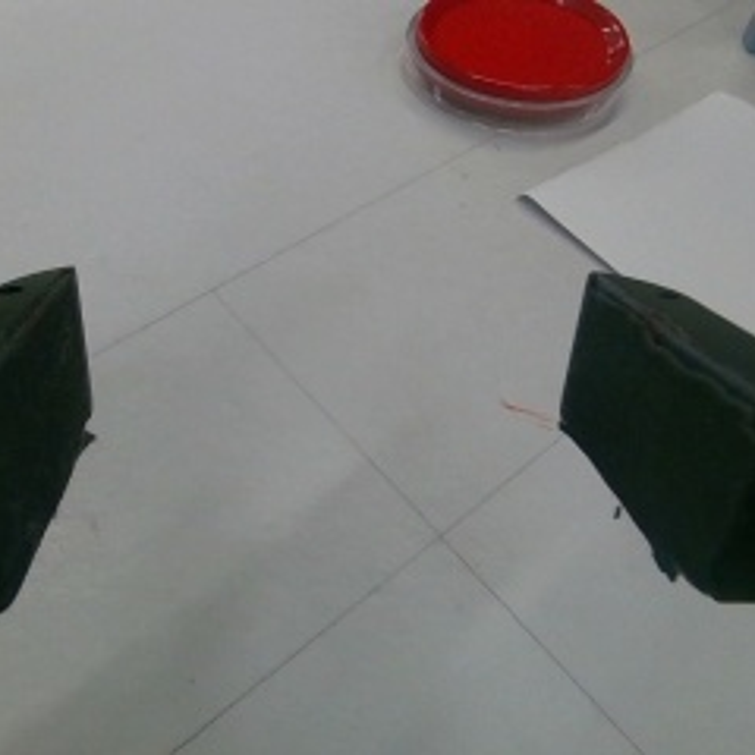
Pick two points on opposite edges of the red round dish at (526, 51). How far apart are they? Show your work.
Real size ≈ 7.6 cm
Edge pixels: (416, 51), (630, 51)
Size in pixels = 630 - 416 = 214 px
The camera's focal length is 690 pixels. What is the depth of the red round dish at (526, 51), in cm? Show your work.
Depth = focal length * real size / size in pixels = 690 * 7.6 / 214 = 24.5 cm
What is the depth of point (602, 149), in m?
0.233
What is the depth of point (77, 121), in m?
0.241
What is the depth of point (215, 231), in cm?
21.0
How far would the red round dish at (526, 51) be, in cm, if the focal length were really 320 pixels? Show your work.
Depth = focal length * real size / size in pixels = 320 * 7.6 / 214 = 11.4 cm
